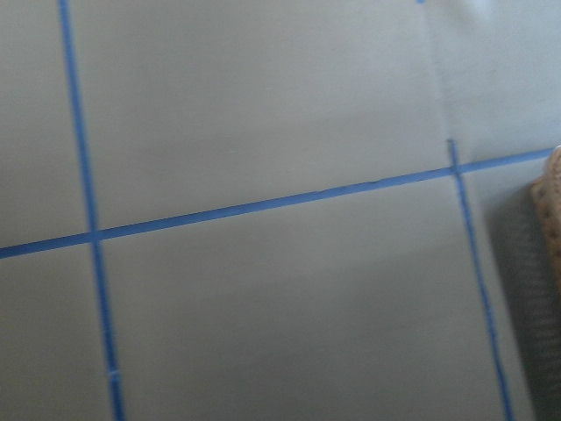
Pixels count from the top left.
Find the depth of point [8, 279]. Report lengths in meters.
0.390 m

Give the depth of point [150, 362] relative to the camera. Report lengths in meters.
0.402 m

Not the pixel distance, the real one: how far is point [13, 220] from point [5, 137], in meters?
0.084 m

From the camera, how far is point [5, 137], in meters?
0.404 m

